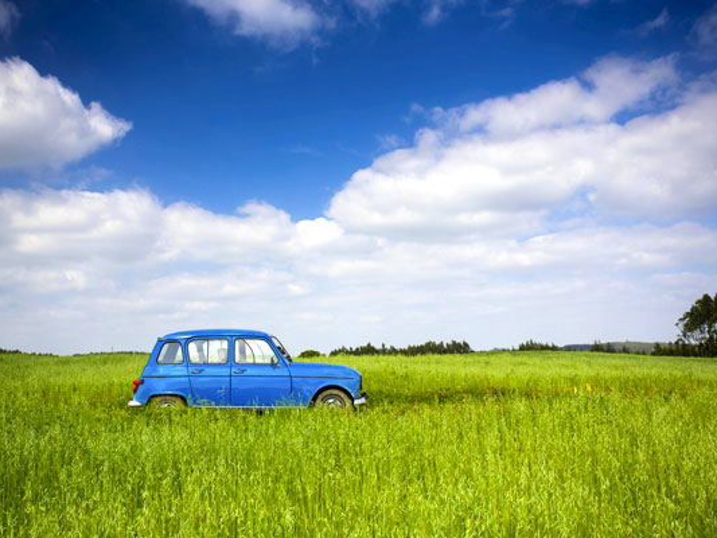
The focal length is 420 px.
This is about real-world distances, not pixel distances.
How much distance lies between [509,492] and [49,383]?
16799 mm

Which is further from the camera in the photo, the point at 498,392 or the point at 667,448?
the point at 498,392

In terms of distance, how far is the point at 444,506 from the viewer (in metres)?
3.67

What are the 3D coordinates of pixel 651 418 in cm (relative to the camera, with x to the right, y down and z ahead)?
(541, 279, 776)

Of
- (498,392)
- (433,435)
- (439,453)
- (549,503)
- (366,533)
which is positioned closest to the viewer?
(366,533)

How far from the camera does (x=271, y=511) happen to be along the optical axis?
3677mm

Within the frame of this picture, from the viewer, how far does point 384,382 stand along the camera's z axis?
53.3 feet

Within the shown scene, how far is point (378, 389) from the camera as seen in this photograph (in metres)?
15.3

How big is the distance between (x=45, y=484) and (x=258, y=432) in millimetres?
2794

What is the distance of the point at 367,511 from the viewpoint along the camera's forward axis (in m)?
3.72

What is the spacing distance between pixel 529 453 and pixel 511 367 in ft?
63.2

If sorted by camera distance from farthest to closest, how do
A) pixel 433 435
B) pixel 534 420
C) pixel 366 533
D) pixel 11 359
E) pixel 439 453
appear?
pixel 11 359 → pixel 534 420 → pixel 433 435 → pixel 439 453 → pixel 366 533

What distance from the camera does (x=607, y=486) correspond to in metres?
4.27

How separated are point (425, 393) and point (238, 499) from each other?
11997mm

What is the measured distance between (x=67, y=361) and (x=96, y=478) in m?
29.4

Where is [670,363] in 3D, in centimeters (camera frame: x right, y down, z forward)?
(2522, 773, 3397)

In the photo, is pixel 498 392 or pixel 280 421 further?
pixel 498 392

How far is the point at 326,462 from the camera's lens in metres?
5.09

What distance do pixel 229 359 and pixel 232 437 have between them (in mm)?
3651

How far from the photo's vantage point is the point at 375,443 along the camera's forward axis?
550 cm

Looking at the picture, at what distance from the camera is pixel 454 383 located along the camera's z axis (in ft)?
53.4

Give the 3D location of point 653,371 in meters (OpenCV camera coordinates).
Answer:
(15.34, 5.40, 21.88)

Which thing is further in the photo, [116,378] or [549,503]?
[116,378]
